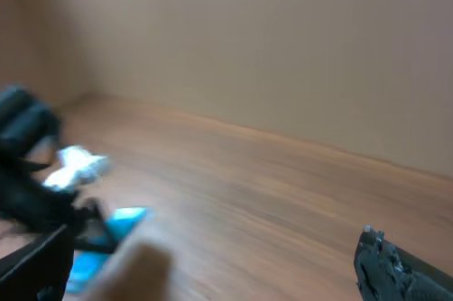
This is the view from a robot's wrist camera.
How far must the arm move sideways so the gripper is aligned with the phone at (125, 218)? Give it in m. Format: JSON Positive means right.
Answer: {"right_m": -0.121}
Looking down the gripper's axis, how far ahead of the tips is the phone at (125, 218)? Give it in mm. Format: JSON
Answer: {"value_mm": 236}
